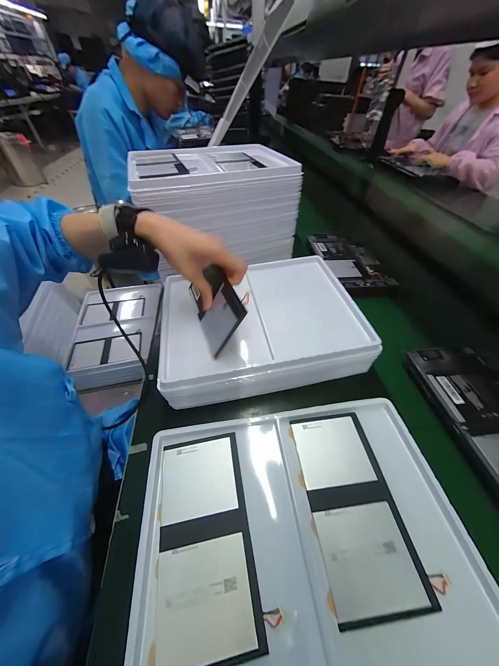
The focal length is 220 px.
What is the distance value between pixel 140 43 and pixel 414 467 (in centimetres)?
111.1

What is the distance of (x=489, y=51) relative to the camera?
0.950m

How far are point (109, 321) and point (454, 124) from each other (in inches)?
78.93

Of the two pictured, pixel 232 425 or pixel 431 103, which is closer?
pixel 232 425

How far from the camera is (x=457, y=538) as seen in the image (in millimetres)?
219

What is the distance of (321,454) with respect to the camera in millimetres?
312

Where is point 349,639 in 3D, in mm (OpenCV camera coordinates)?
(83, 254, 184)

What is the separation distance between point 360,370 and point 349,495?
0.184 metres

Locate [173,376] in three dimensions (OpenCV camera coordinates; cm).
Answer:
(-10.3, 5.9, 29.8)

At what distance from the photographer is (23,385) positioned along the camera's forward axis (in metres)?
0.207

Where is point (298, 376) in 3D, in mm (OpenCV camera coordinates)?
(75, 67, 339)

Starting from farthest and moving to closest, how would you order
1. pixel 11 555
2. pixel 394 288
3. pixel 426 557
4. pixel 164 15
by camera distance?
pixel 164 15 > pixel 394 288 > pixel 426 557 > pixel 11 555

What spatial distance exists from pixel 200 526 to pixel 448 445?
33.2cm

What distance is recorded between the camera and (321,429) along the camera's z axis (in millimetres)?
336

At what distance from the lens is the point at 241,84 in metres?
0.557

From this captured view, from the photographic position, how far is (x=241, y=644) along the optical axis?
7.31 inches

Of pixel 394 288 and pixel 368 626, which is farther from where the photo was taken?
pixel 394 288

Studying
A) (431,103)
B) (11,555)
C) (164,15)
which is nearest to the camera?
(11,555)

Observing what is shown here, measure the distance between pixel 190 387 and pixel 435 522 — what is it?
309mm

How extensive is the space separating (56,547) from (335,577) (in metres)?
0.252

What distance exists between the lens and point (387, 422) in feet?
0.967

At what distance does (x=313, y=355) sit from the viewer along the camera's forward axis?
0.314 metres

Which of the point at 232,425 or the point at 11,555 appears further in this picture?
the point at 232,425
